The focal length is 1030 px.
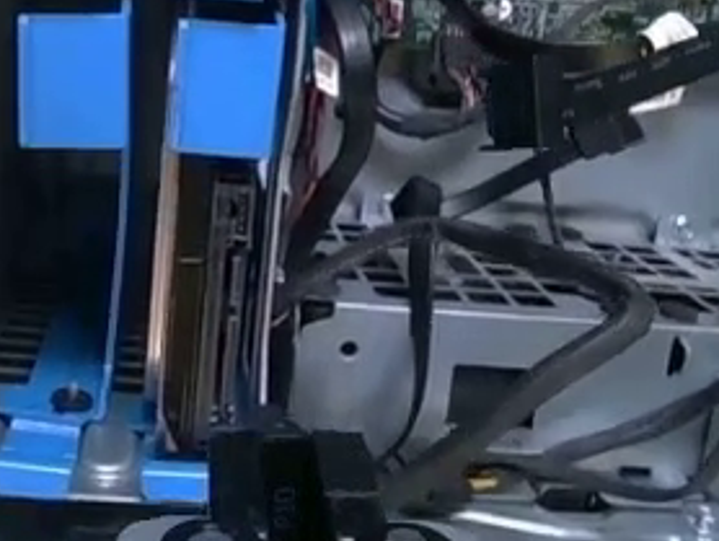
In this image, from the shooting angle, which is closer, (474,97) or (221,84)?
(221,84)

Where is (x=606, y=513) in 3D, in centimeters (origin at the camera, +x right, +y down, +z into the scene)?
(6.1, 6.1, 27.8)

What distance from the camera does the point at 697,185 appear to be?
0.38m

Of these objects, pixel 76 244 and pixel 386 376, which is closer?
pixel 386 376

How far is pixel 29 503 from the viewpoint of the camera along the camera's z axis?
0.21m

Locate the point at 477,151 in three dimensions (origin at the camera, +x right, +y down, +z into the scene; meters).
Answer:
(0.039, -0.041, 0.358)

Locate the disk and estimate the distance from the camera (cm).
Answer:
(210, 291), 21.1 cm

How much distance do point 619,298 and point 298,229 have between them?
9.5cm

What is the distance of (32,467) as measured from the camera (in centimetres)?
20.4

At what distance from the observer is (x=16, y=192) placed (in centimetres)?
29.5

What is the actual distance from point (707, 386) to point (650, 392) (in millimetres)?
15

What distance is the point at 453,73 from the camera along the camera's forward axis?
1.095ft

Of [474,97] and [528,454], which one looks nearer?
[528,454]

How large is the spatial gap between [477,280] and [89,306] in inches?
4.63

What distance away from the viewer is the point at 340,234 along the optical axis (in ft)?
1.12

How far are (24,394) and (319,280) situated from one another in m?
0.08

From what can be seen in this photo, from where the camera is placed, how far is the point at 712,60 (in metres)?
0.34

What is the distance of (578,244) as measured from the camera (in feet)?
1.17
